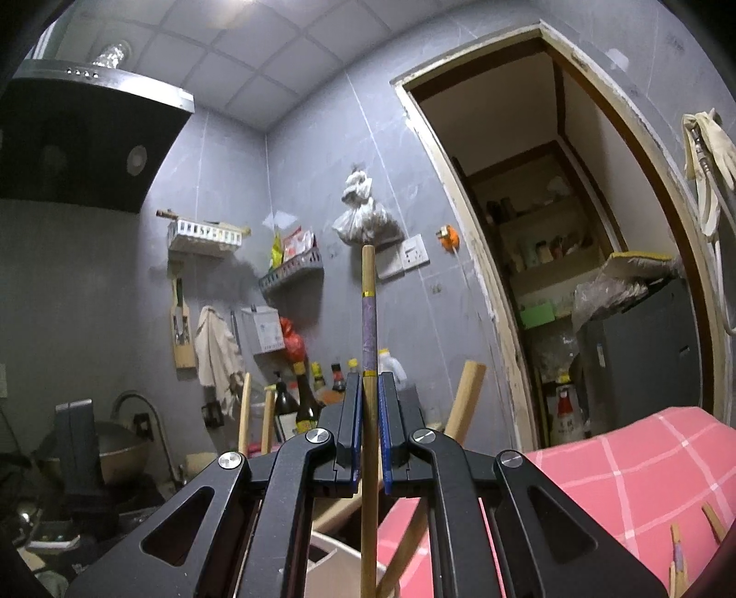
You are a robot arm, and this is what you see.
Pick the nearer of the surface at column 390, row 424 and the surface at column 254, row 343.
the surface at column 390, row 424
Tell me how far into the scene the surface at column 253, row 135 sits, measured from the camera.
126.8 cm
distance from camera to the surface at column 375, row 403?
10.8 cm
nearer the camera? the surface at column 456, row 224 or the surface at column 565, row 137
the surface at column 456, row 224
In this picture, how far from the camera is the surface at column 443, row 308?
77.8 cm
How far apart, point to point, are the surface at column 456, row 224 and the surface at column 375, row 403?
75.6 cm
